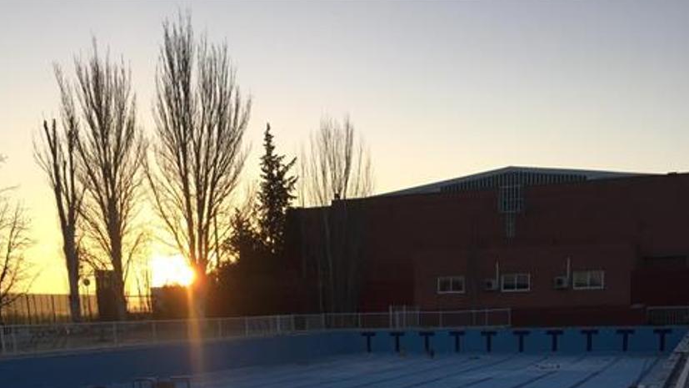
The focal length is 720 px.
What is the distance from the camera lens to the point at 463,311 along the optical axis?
37.5m

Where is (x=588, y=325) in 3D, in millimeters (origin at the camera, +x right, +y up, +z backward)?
(12931, -6930, -37844)

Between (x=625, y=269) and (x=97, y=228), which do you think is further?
(x=625, y=269)

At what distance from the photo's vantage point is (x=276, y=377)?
24.5 m

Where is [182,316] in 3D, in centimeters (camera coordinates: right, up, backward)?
(-948, -715, -4199)

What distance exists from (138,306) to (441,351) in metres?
18.9

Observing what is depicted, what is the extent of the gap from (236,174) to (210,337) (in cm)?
771

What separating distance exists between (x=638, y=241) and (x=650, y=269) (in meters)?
2.47

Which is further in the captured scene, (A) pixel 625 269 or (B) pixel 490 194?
(B) pixel 490 194

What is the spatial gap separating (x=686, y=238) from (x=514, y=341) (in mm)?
13641

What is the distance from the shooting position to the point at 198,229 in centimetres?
3132

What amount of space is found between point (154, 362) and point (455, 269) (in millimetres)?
22571

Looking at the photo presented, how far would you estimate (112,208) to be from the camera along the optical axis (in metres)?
31.4

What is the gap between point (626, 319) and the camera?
122ft

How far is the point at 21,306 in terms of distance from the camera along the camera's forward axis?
37.7 meters

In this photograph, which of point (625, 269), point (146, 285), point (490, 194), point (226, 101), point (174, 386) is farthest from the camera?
point (146, 285)

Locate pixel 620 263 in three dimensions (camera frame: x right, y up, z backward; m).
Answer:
(14.97, -3.75, -38.77)

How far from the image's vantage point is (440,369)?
26148mm

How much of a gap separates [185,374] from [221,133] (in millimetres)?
10791

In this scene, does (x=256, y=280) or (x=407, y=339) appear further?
(x=256, y=280)

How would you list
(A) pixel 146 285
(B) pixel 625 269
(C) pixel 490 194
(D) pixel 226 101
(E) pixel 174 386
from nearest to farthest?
1. (E) pixel 174 386
2. (D) pixel 226 101
3. (B) pixel 625 269
4. (C) pixel 490 194
5. (A) pixel 146 285

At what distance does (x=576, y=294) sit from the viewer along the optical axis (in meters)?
39.4

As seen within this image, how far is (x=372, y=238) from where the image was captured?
162 ft
